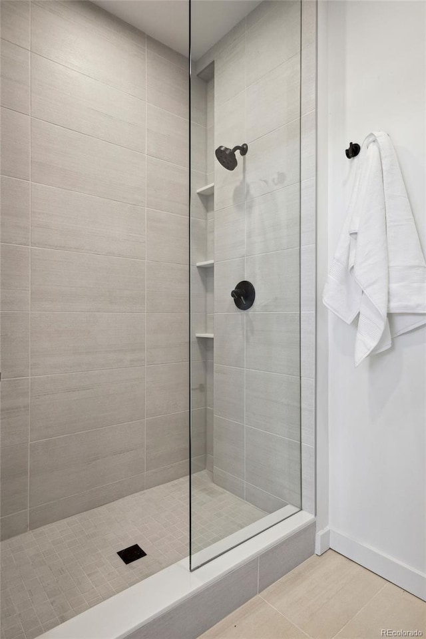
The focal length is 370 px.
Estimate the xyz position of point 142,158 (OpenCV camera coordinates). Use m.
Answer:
(-0.38, -0.86, 1.99)

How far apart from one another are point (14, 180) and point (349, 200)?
1385mm

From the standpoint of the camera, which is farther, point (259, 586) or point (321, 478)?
point (321, 478)

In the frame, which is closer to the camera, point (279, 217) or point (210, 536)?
point (210, 536)

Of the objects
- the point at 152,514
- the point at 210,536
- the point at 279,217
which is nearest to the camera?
the point at 210,536

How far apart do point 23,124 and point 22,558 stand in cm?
178

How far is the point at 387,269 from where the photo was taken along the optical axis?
4.04 feet

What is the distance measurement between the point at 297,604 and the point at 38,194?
187 cm

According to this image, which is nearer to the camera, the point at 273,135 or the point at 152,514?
the point at 273,135

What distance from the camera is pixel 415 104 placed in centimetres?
124

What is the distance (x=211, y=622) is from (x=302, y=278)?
3.96 feet

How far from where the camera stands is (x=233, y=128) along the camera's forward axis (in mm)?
1247

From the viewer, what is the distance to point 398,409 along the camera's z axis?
1.29 metres

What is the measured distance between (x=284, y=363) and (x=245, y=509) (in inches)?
21.6

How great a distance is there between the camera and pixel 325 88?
4.88ft

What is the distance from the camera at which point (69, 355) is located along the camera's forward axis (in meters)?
1.75

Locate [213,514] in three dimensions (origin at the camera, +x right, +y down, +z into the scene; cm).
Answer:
(0, 64, 121)

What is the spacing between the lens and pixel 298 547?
4.57ft

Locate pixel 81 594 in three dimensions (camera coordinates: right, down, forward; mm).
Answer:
(-440, 921, 1245)

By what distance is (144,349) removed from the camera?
201 cm

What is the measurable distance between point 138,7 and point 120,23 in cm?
13

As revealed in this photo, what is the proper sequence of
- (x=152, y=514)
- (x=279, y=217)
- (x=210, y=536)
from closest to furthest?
(x=210, y=536), (x=279, y=217), (x=152, y=514)

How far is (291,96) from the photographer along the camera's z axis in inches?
57.2
